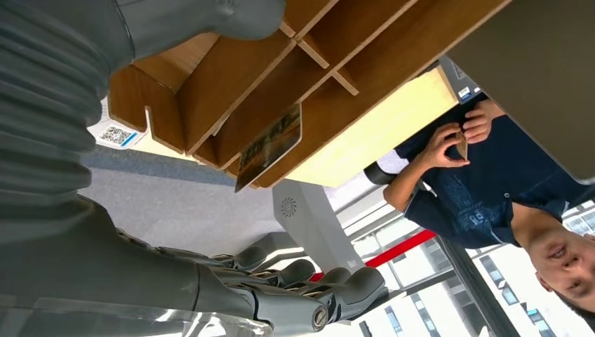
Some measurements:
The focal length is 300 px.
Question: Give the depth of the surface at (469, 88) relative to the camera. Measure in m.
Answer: 0.471

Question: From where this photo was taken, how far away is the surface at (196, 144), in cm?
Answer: 18.5

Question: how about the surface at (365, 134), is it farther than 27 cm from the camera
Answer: yes

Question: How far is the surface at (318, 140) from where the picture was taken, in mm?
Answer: 188

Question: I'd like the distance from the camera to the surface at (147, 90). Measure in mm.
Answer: 189

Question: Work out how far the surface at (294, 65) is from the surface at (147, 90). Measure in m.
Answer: 0.094

